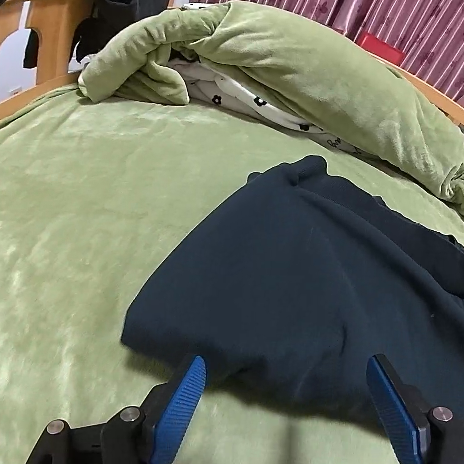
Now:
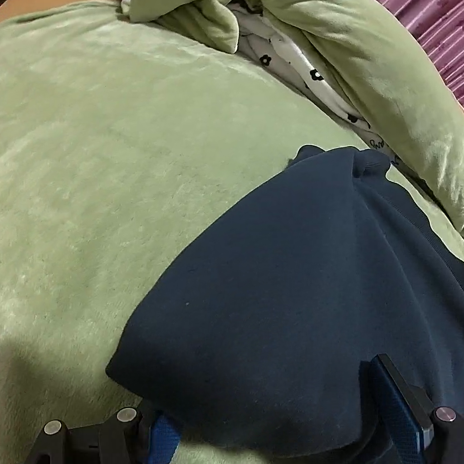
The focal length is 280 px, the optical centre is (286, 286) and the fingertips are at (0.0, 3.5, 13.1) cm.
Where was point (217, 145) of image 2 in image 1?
[181, 198]
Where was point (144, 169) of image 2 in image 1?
[134, 231]
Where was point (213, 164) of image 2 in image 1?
[180, 214]
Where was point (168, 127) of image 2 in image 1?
[143, 195]
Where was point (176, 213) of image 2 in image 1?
[160, 255]
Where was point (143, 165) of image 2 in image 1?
[132, 229]
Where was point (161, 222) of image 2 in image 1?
[151, 263]
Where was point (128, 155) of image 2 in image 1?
[121, 225]
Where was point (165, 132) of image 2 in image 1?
[141, 200]
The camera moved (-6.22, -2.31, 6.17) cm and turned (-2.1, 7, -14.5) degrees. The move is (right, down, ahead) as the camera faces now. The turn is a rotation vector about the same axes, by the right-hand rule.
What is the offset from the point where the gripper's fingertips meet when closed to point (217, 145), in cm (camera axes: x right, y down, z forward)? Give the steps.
Same point in image 1: (181, 198)
Lens distortion: large, but it has little effect on this depth
Without the rotation = (181, 198) rotated by (2.1, -7, 14.5) degrees = (168, 152)
Disparity in x = 168 - 217 = -49 px
Pixels from centre = 168 - 286 = -118 px
Depth = (focal length * move right - pixels from centre * move ahead) / disparity = (280 * (-6.22) - (-118) * 6.17) / (-49) = (-1741.6 - (-728.06)) / (-49) = -1013.54 / (-49) = 20.7 cm
Right of the camera ≈ -5.6 cm
Down from the camera ≈ -11.8 cm
Offset = (right, down, depth) - fingertips = (-5.6, -11.8, 20.7) - (0.0, 3.5, 13.1) = (-5.6, -15.3, 7.6) cm
Between the fingers? no
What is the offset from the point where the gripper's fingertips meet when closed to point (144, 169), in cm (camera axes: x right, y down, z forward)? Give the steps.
Same point in image 1: (134, 231)
Lens distortion: too large to triangulate
Depth by eye ≈ 14.8 cm
Right of the camera ≈ -8.9 cm
Down from the camera ≈ -7.3 cm
Offset = (right, down, depth) - fingertips = (-8.9, -7.3, 14.8) - (0.0, 3.5, 13.1) = (-8.9, -10.8, 1.7) cm
Between the fingers? no
